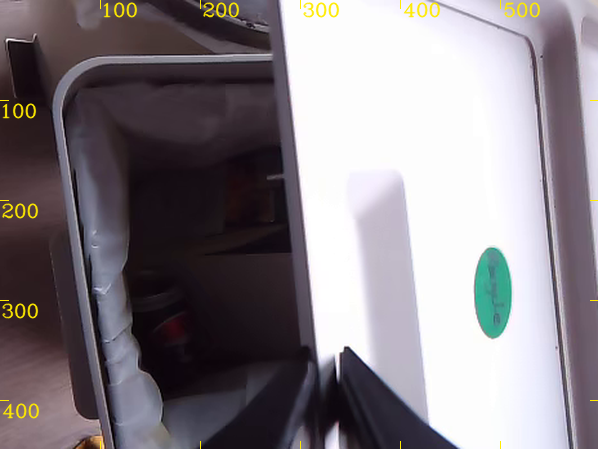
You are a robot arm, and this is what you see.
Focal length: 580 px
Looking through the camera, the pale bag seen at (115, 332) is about 277 mm away.
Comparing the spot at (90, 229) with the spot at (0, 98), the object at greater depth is the spot at (0, 98).
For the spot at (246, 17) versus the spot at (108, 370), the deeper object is the spot at (246, 17).
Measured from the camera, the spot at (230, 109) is 366 mm away.
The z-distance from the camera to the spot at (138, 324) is 488 mm.
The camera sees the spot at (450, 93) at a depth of 220 mm.
